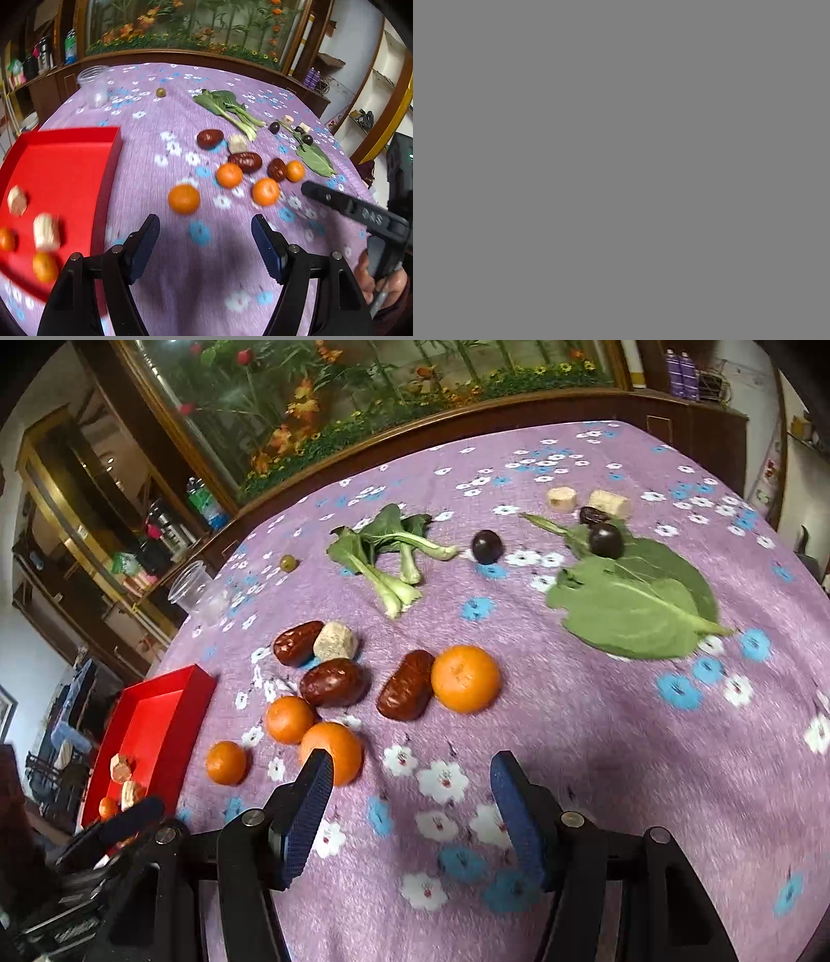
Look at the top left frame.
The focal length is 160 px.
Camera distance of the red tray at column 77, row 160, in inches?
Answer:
6.9
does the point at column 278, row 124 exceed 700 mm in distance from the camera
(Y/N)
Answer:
N
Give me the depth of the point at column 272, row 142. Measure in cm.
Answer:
28.8
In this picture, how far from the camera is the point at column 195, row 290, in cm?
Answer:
12.1
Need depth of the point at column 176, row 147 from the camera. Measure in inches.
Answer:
9.2
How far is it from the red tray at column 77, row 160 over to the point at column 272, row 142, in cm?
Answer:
34.0
